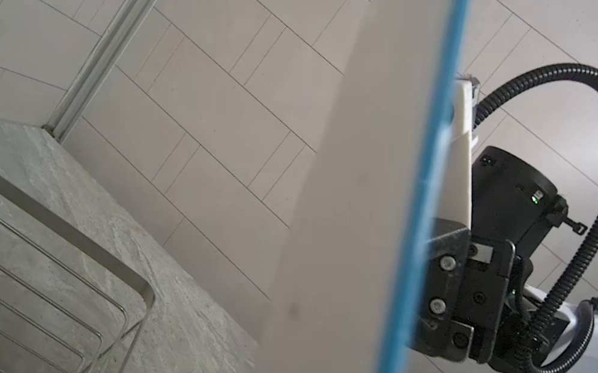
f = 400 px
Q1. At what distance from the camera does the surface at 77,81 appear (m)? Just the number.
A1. 0.791

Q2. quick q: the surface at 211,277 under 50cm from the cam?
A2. no

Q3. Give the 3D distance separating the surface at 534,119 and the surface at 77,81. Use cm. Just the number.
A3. 85.3

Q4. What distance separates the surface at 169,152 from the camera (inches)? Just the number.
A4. 31.1

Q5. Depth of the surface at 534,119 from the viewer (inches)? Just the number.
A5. 28.3

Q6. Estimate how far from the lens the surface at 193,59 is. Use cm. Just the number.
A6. 78.4

